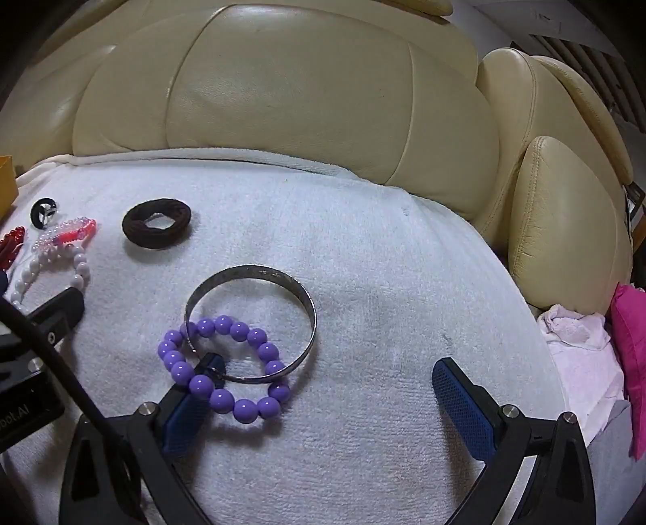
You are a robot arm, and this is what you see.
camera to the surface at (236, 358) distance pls 101 millimeters
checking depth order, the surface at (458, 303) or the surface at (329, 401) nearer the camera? the surface at (329, 401)
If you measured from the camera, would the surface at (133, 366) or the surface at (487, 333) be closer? the surface at (133, 366)
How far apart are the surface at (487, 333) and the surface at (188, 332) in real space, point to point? 182 millimeters
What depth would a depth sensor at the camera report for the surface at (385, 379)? 109 millimeters
